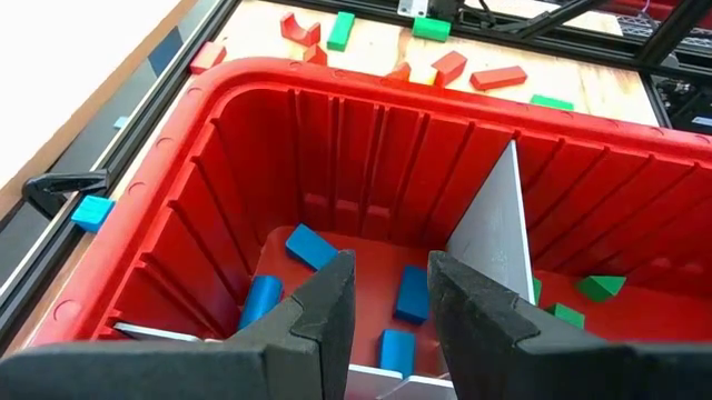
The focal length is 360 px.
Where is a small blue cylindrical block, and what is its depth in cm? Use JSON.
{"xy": [265, 289], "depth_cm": 33.4}
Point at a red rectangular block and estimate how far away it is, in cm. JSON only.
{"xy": [505, 77], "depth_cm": 57.2}
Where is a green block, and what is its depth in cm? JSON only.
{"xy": [431, 29], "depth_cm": 61.3}
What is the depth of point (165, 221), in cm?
19.3
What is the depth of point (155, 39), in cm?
51.9
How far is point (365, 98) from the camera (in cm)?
25.3
